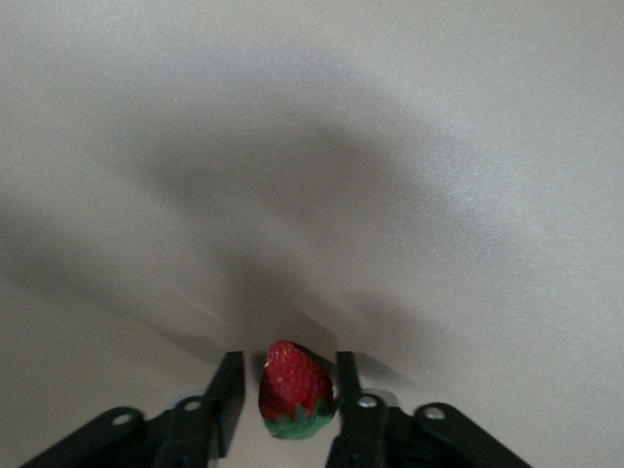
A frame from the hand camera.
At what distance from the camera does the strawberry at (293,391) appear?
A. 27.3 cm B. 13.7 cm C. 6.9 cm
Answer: B
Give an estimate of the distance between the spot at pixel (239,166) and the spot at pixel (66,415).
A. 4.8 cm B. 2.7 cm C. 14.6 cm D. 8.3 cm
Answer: C
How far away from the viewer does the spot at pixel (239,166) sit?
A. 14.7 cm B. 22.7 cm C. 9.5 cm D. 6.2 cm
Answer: A
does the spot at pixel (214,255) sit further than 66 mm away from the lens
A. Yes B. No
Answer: A
